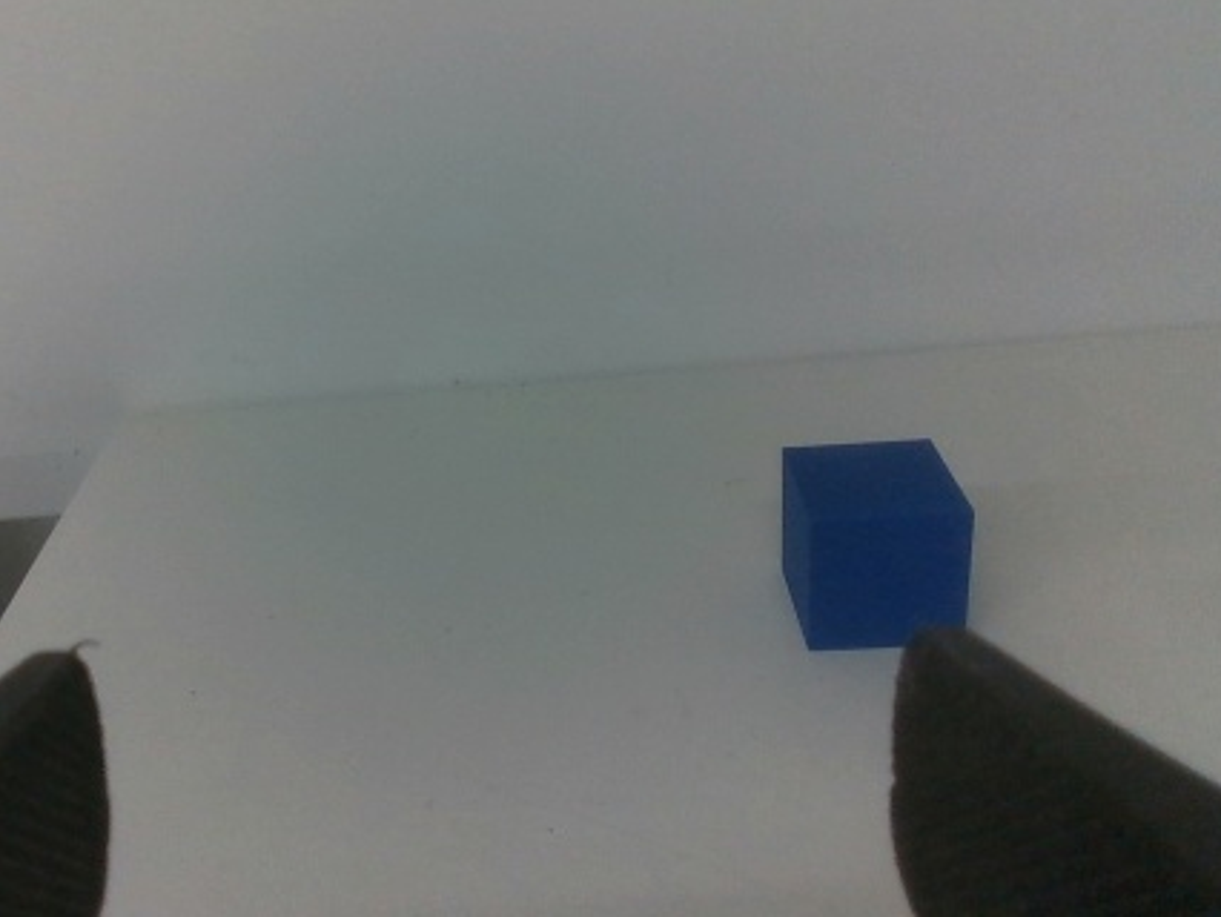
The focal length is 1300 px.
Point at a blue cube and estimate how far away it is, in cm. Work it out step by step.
Pixel: (872, 500)
Endpoints: (873, 442), (883, 645)
Apparent span = sqrt((883 - 873)^2 + (645 - 442)^2) = 203 px
True span ≈ 6.7 cm
Distance from the camera = focal length * true span / apparent span = 1300 * 6.7 / 203 = 42.9 cm
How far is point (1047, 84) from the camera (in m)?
0.571
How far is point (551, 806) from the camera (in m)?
0.372
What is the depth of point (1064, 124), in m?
0.579
